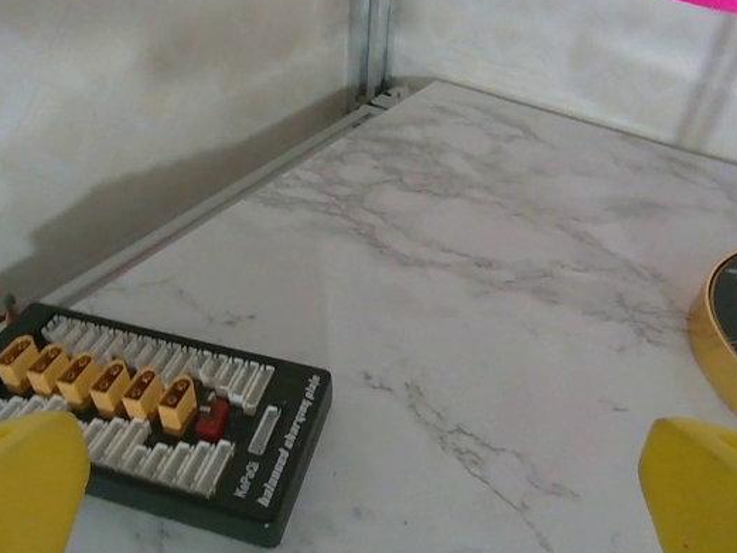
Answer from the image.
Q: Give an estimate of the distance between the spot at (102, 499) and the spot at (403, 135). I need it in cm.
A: 32.2 cm
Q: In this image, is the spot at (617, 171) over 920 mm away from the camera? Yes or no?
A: no
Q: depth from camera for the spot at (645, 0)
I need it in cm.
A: 39.6 cm
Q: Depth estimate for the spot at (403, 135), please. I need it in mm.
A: 426 mm
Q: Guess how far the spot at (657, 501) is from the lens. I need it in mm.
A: 94 mm
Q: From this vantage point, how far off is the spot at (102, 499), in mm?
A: 196 mm
